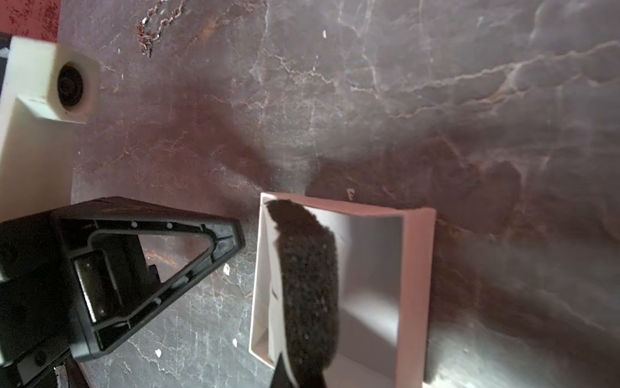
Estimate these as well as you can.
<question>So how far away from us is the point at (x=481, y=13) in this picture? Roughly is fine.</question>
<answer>12 cm.</answer>
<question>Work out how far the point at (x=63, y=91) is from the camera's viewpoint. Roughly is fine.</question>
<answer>14 cm.</answer>
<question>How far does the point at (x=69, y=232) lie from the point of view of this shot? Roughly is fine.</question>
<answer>13 cm.</answer>
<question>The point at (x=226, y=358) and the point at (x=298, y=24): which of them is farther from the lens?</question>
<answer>The point at (x=226, y=358).</answer>
